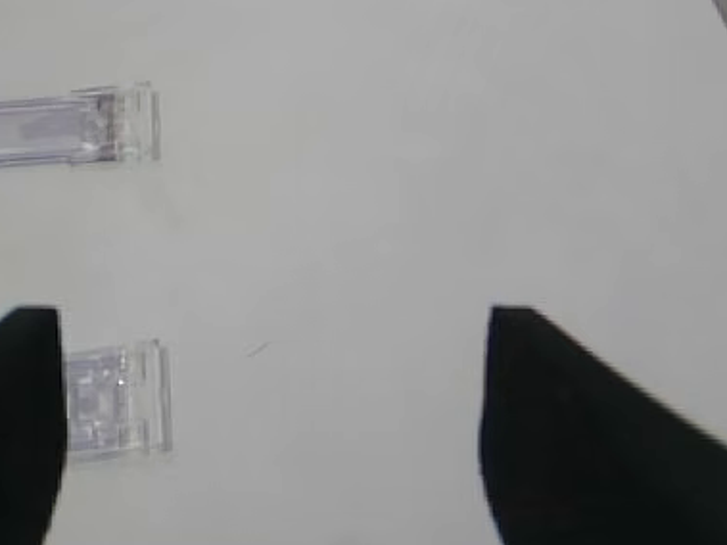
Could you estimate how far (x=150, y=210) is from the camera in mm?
378

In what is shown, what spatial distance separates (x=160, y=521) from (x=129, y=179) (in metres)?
0.141

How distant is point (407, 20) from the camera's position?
1.461ft

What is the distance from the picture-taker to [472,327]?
368 mm

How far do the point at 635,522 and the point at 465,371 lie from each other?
277 mm

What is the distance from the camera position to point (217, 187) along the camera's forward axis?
1.271 feet

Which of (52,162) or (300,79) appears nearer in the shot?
(52,162)

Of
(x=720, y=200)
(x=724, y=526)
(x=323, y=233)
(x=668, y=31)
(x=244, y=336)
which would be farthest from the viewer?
(x=668, y=31)

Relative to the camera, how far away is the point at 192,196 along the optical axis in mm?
383

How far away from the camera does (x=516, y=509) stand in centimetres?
11.4

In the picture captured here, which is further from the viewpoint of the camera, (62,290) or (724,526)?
(62,290)

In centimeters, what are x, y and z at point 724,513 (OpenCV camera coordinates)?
(2.7, 1.8, 7.7)

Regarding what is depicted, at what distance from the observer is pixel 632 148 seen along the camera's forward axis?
1.374 ft

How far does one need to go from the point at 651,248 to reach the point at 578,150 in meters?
0.053

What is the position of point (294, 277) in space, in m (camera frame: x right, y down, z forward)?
(-0.027, 0.002, 0.370)

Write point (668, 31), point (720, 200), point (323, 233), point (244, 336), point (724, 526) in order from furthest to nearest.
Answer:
1. point (668, 31)
2. point (720, 200)
3. point (323, 233)
4. point (244, 336)
5. point (724, 526)

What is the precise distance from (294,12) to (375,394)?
0.643ft

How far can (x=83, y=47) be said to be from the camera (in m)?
0.418

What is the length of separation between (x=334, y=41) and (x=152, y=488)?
0.221 metres

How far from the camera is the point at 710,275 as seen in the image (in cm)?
39.1

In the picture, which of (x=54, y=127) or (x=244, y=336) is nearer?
(x=244, y=336)

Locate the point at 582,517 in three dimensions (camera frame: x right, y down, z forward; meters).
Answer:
(0.021, 0.023, 0.095)

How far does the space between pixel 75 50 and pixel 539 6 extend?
0.737 ft
